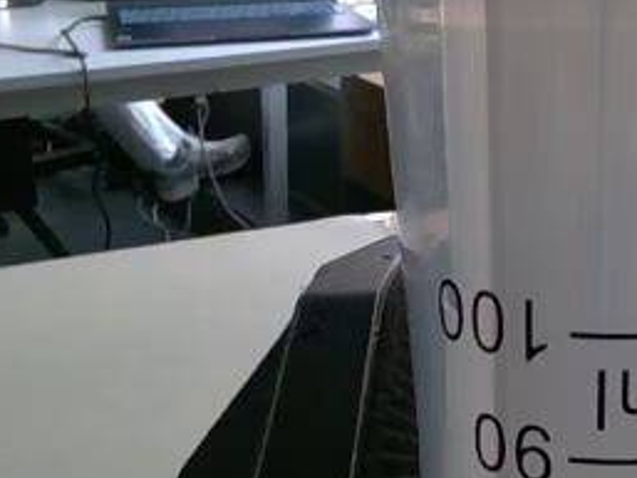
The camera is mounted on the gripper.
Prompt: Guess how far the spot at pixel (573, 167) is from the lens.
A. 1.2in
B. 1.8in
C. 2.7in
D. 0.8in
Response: C

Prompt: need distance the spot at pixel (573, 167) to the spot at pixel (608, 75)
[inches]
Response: 0.3in

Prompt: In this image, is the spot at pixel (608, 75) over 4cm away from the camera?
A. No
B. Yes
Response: B

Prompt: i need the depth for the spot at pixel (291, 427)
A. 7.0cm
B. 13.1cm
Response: A

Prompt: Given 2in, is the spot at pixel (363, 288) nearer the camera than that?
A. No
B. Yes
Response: A

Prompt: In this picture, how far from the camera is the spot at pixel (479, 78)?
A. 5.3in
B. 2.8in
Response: B

